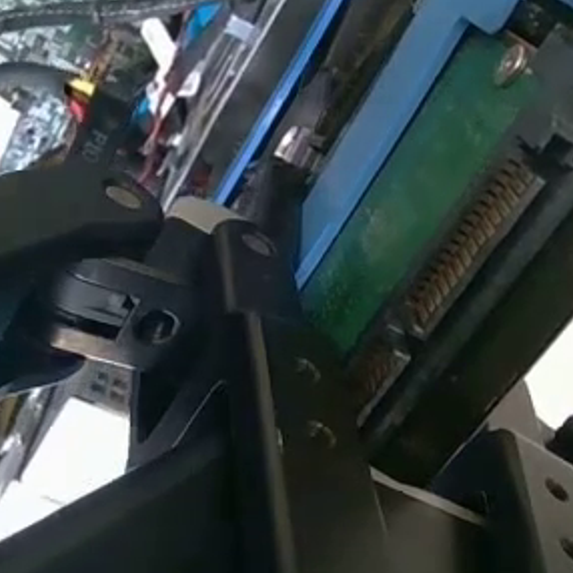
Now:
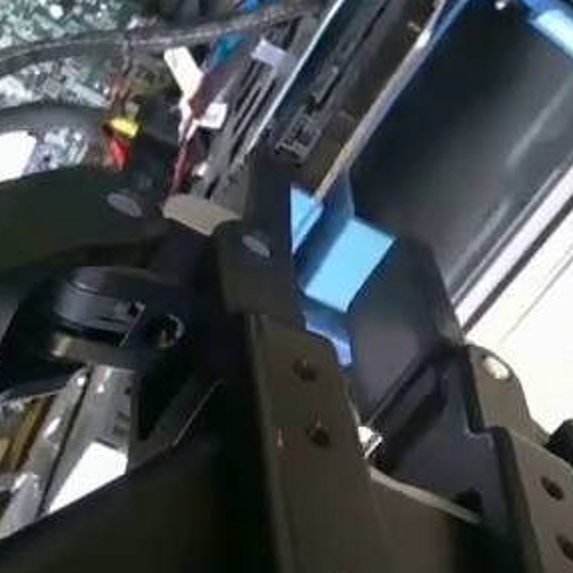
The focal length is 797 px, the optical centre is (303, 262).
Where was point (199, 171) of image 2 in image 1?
[174, 141]
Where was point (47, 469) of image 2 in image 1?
[30, 428]
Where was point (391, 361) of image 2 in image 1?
moved
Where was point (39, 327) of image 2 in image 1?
on the gripper
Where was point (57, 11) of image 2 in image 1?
out of view
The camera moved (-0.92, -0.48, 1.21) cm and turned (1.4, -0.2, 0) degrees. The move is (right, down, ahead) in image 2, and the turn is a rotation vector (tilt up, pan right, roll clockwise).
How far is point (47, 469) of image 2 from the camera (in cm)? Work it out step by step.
Same point in image 1: (30, 428)
Lens distortion: small
Corrected for the turn = (30, 428) rotated by (-1.4, 0.2, 0) degrees = (32, 448)
Shift in y = 448 − 469 = -21 px
Pixels from centre = 448 − 262 = 186 px
Depth = (focal length × move down − pixels from centre × move ahead) ÷ shift = (797 × (-0.48) − 186 × 1.21) ÷ (-21) = (-382.56 − 225.06) ÷ (-21) = -607.62 ÷ (-21) = 28.9 cm
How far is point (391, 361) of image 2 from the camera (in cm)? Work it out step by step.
Same point in image 1: it moved, so can't triangulate
Depth ≈ 13.8 cm
